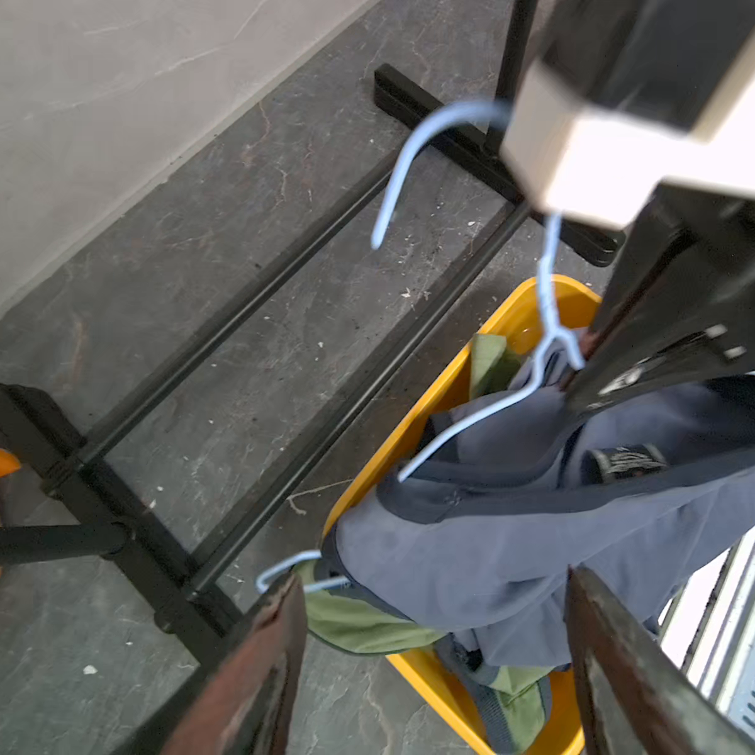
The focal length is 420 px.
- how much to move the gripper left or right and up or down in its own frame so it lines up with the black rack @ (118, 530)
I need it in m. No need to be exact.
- The gripper should go 0.27 m to the left and 0.20 m down.
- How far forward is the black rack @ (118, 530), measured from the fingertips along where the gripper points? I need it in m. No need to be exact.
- It's 0.20 m.
